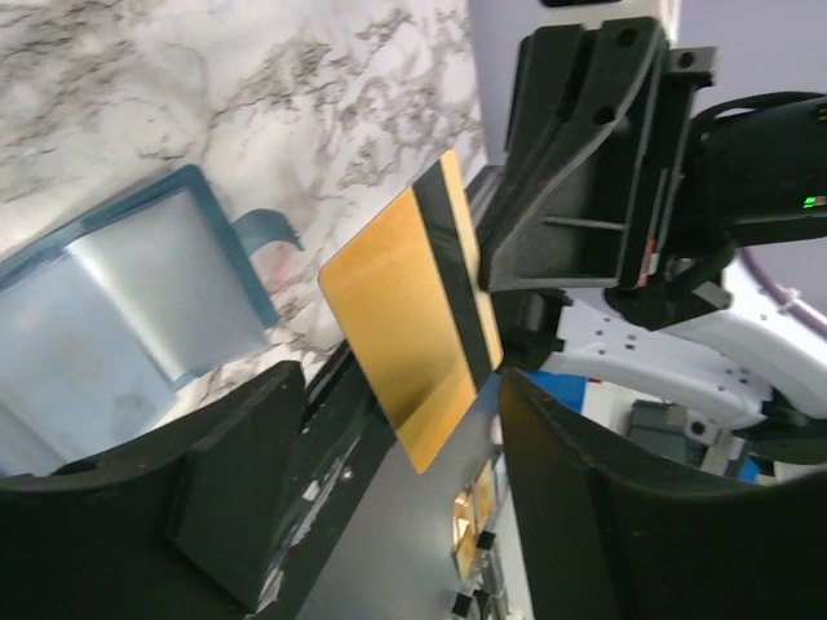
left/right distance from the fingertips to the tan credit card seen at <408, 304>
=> Right: 4 millimeters.
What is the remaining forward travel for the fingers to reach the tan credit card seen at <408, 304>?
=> 8 millimeters.
